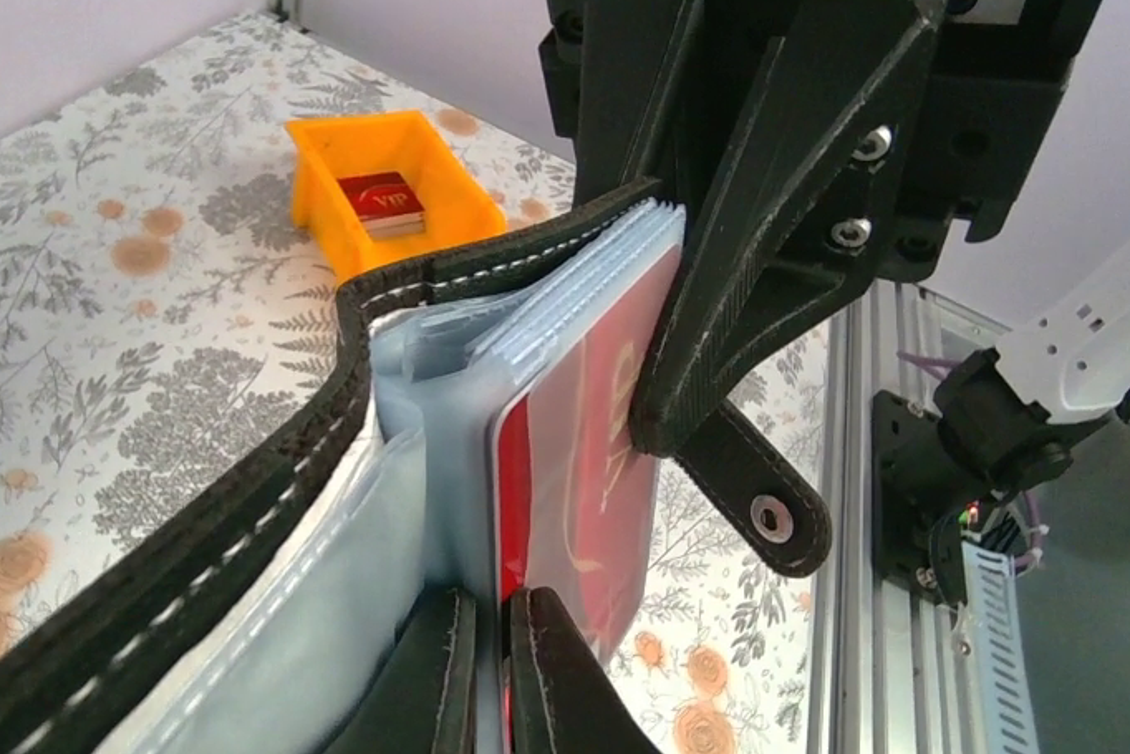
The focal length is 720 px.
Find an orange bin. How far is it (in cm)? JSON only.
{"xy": [358, 145], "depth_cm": 58.9}
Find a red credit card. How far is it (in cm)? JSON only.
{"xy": [574, 478], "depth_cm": 10.2}
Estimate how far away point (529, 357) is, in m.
0.082
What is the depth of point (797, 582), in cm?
50.6
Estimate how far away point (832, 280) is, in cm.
14.4
